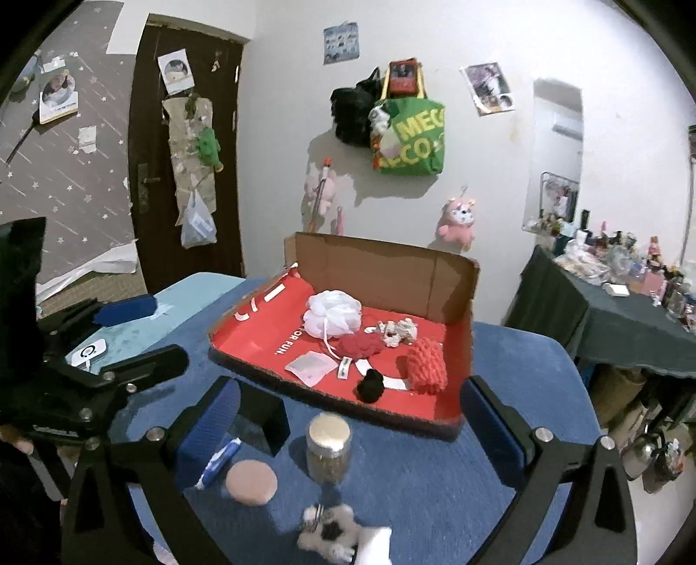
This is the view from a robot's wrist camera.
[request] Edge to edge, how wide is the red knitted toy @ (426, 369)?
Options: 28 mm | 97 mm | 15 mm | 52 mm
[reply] 52 mm
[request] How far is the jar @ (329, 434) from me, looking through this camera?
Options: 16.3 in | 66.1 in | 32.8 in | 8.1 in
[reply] 8.1 in
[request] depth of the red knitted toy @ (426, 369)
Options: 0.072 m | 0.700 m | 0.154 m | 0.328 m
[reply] 0.328 m
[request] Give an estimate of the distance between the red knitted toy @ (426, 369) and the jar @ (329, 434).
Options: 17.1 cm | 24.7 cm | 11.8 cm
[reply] 17.1 cm
